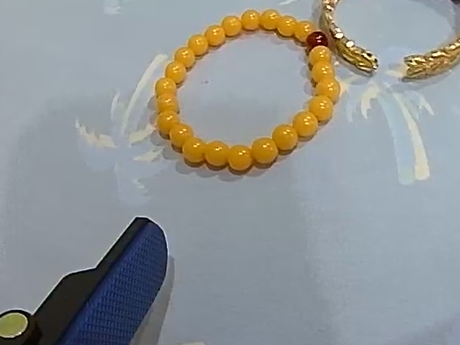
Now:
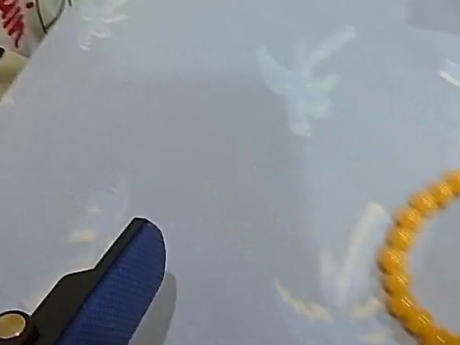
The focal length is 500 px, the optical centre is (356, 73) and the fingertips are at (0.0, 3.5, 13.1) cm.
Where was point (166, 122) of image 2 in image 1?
[16, 28]
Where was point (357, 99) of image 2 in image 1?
out of view
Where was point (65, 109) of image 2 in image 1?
out of view
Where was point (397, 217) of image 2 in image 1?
[173, 57]
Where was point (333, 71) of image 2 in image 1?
out of view
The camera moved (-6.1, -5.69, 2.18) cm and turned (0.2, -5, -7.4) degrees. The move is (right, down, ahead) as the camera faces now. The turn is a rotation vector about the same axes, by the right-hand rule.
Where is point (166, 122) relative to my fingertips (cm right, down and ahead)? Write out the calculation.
In image 1: (16, 28)
Lens distortion: too large to triangulate
Estimated depth ≈ 17.8 cm
Right of the camera ≈ -7.1 cm
Down from the camera ≈ 1.9 cm
Offset = (right, down, depth) - fingertips = (-7.1, 1.9, 17.8) - (0.0, 3.5, 13.1) = (-7.1, -1.6, 4.7) cm
If I closed now, would that point be between the fingertips? no
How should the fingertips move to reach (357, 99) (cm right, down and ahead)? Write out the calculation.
In image 1: out of view, so can't triangulate
Estimated depth ≈ 18.5 cm
Right of the camera = (x - centre x) * depth / focal length = (357 - 356) * 18.5 / 500 = 0.0 cm
Down from the camera = (y - centre y) * depth / focal length = (99 - 73) * 18.5 / 500 = 1.0 cm
Offset = (right, down, depth) - fingertips = (0.0, 1.0, 18.5) - (0.0, 3.5, 13.1) = (0.0, -2.5, 5.4) cm
If I closed now, would that point be between the fingertips? no
